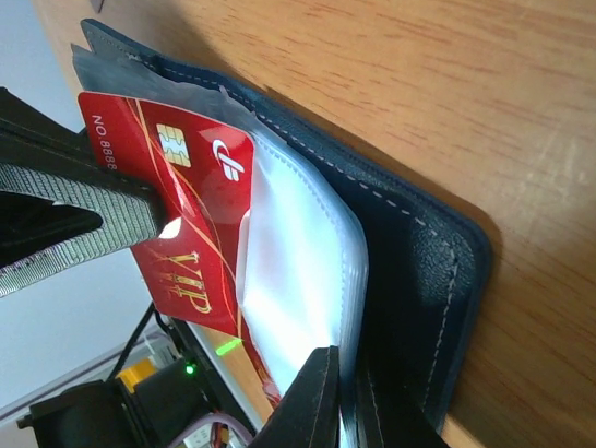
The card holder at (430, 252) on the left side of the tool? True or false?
false

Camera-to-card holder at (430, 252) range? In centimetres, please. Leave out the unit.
6.4

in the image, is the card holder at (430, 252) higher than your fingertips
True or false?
true

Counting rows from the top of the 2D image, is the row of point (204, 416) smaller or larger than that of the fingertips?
larger

